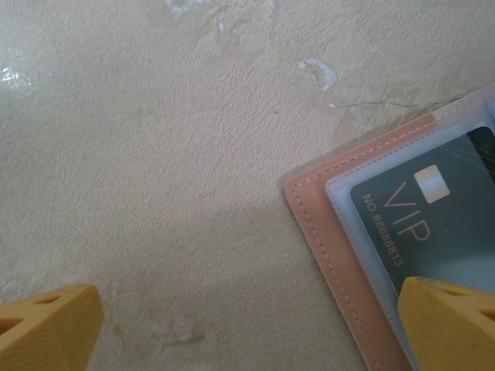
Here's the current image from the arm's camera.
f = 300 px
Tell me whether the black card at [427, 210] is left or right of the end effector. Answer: right
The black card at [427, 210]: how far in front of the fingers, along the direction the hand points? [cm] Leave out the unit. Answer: 1.6
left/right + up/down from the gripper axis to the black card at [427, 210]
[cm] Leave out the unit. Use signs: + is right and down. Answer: 5.9, -2.1
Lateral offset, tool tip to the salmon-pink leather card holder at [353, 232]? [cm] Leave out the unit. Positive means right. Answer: 3.5
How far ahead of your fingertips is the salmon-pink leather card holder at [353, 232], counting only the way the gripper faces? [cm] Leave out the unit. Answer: 1.3
